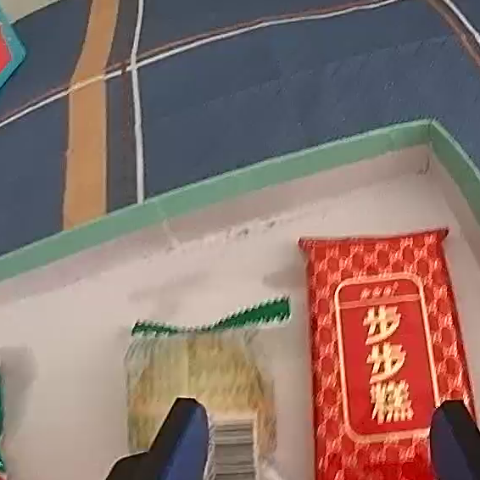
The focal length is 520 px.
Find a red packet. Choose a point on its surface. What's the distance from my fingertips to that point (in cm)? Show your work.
Where the fingertips would meet: pixel (318, 415), depth ≈ 12.9 cm
Red packet: pixel (387, 349), depth ≈ 17.7 cm
Forward = object depth - fingertip depth = 17.7 - 12.9 = 4.8 cm
Right of the fingertips ≈ 2.4 cm
Down from the fingertips ≈ -1.0 cm
Straight-line distance = √(forward² + right² + down²) = √(4.8² + 2.4² + (-1.0)²) = 5.5 cm
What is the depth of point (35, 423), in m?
0.194
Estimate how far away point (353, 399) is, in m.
0.171
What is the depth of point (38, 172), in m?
0.267
